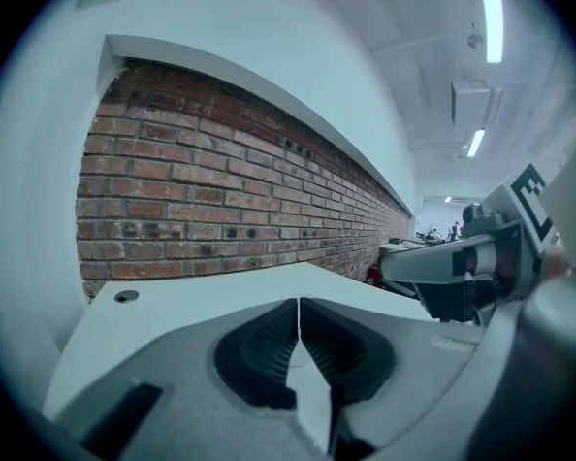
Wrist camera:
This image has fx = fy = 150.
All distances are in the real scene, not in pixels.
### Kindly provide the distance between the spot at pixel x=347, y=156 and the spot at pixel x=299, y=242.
Roughly 0.73 meters.

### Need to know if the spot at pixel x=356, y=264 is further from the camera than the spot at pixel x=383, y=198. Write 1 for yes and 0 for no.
0

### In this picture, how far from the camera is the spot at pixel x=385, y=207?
Roughly 1.65 meters.

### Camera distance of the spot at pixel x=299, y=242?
Roughly 0.72 meters.

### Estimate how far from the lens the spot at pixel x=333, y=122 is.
Roughly 0.58 meters.

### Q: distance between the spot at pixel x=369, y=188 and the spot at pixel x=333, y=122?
Roughly 0.89 meters.

